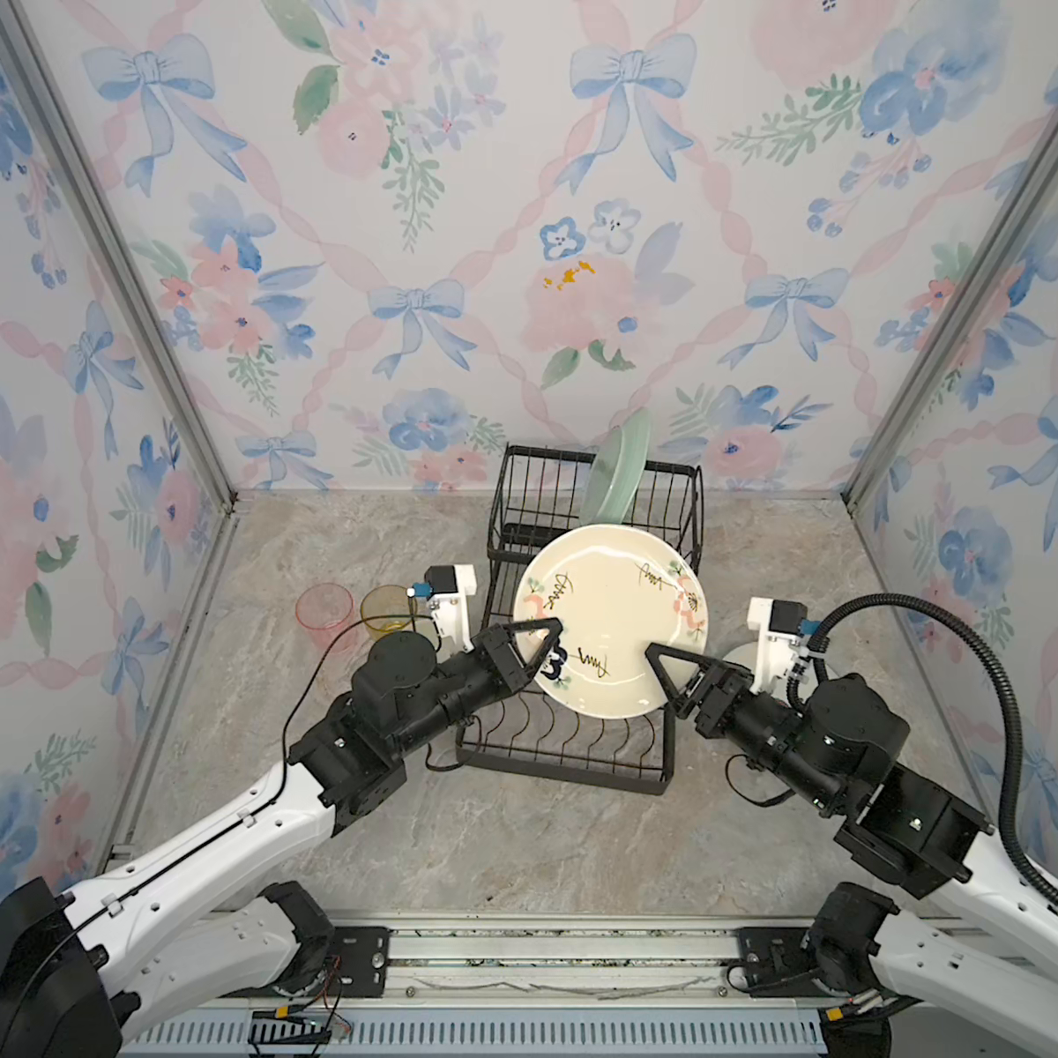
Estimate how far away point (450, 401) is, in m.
1.11
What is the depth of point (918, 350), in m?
1.04
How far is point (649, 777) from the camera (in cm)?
89.2
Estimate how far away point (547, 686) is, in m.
0.66
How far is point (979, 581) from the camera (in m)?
0.95
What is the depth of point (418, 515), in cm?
120.3
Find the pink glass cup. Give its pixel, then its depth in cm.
(316, 605), 96.6 cm
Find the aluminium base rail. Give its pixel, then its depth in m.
(675, 988), 0.739 m
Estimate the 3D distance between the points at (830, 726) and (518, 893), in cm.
47.4
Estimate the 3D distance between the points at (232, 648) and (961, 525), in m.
1.13
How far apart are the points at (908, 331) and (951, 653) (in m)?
0.50
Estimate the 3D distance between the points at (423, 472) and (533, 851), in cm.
69.2
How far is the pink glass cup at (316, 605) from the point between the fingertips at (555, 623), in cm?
42.9
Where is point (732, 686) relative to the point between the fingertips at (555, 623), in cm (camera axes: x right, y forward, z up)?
14.9, -10.4, -4.6
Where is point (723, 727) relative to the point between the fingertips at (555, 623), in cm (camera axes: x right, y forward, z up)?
14.9, -8.0, -8.9
